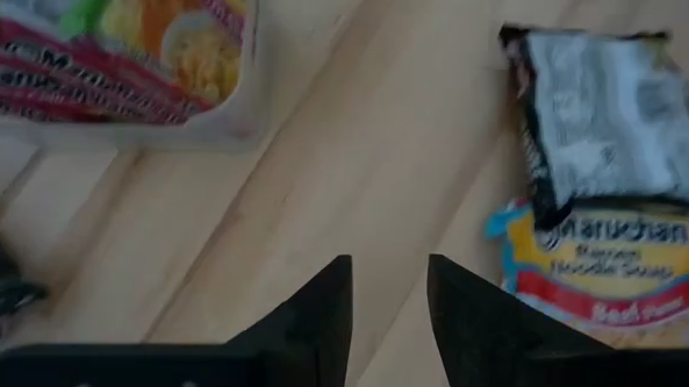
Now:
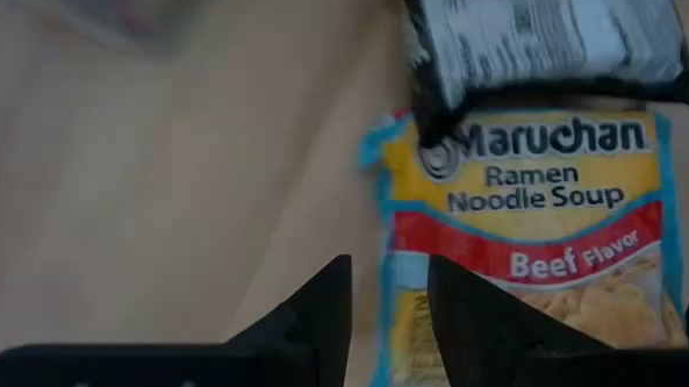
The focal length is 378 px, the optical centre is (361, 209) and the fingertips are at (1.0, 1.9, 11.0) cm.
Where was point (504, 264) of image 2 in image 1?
[589, 310]
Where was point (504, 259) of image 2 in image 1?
[589, 307]
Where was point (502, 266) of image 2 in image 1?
[588, 311]
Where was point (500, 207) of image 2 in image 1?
[586, 272]
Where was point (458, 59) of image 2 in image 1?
[566, 178]
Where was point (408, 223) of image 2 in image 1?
[525, 279]
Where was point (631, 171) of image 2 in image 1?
[678, 257]
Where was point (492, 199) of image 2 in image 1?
[581, 266]
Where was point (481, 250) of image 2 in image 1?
[573, 300]
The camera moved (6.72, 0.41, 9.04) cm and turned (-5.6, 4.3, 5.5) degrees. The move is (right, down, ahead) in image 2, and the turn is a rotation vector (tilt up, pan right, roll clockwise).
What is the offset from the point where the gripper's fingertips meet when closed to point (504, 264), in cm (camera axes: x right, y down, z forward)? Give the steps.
In image 1: (589, 310)
Lens distortion: small
Without the rotation = (589, 310) rotated by (5.6, -4.3, -5.5) degrees = (555, 249)
Disparity in x = 555 - 504 = 51 px
Pixels from centre = 555 - 361 = 194 px
Depth = (focal length · move right - pixels from centre · move ahead) / disparity = (378 · 6.72 - 194 · 9.04) / 51 = (2540.16 - 1753.76) / 51 = 786.4 / 51 = 15.4 cm
Right of the camera = (x - centre x) · depth / focal length = (504 - 361) · 15.4 / 378 = 5.8 cm
Down from the camera = (y - centre y) · depth / focal length = (264 - 209) · 15.4 / 378 = 2.2 cm
From the fingertips = (right, down, depth) - fingertips = (5.8, 2.2, 15.4) - (1.0, 1.9, 11.0) = (4.8, 0.3, 4.4) cm
Would closing now pinch that exact spot? no
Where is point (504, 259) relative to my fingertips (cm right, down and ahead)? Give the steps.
In image 1: (589, 307)
Lens distortion: small
Without the rotation = (589, 307) rotated by (5.6, -4.3, -5.5) degrees = (555, 246)
Disparity in x = 555 - 504 = 51 px
Pixels from centre = 555 - 361 = 194 px
Depth = (focal length · move right - pixels from centre · move ahead) / disparity = (378 · 6.72 - 194 · 9.04) / 51 = (2540.16 - 1753.76) / 51 = 786.4 / 51 = 15.4 cm
Right of the camera = (x - centre x) · depth / focal length = (504 - 361) · 15.4 / 378 = 5.8 cm
Down from the camera = (y - centre y) · depth / focal length = (259 - 209) · 15.4 / 378 = 2.0 cm
From the fingertips = (right, down, depth) - fingertips = (5.8, 2.0, 15.4) - (1.0, 1.9, 11.0) = (4.8, 0.1, 4.4) cm
Would closing now pinch that exact spot? no
